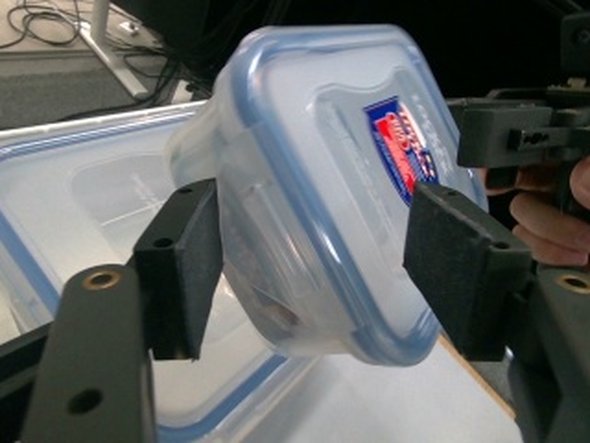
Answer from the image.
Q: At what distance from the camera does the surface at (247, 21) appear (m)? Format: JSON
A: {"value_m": 1.494}
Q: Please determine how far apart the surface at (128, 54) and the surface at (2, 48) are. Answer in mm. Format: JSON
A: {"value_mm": 475}
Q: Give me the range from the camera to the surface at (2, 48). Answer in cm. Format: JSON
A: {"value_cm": 144.9}
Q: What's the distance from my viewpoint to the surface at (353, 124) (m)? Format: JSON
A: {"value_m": 0.149}
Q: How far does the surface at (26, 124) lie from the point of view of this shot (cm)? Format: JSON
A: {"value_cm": 127.5}
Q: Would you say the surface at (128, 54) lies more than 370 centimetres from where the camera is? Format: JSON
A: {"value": false}
